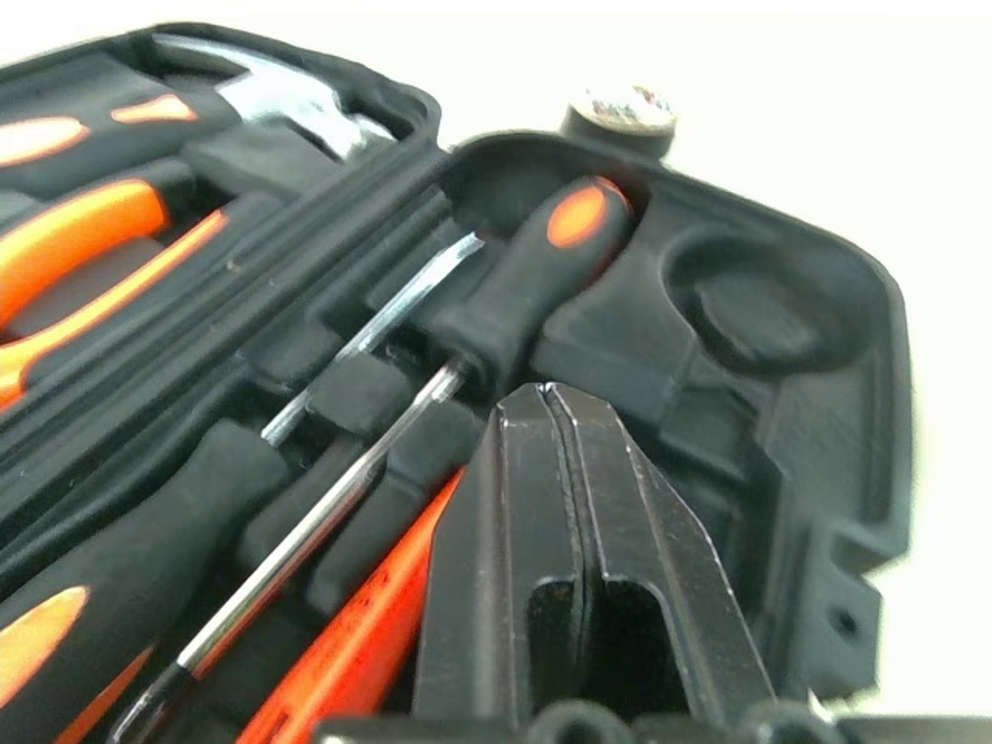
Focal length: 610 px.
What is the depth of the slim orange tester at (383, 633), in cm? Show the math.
Physical size: about 1.3 cm
Endpoints: (347, 603), (408, 654)
Size in pixels = sqrt((408 - 347)^2 + (654 - 603)^2) = 80 px
Depth = focal length * physical size / size in pixels = 610 * 1.3 / 80 = 9.9 cm
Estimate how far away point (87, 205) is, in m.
0.142
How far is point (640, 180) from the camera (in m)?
0.168
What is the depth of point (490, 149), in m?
0.176
